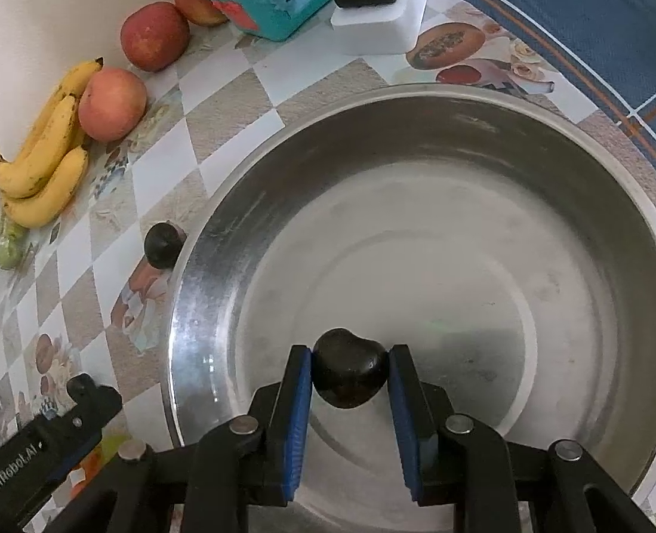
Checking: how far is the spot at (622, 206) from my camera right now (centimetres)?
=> Depth: 10.6 centimetres.
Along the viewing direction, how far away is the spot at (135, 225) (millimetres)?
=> Estimated at 254 millimetres.
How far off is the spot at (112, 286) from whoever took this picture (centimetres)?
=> 25.0 centimetres.
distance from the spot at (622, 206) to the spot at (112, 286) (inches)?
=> Around 12.5 inches.
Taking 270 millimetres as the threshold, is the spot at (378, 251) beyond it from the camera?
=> Nope.
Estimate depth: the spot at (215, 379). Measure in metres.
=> It's 0.180 metres away.
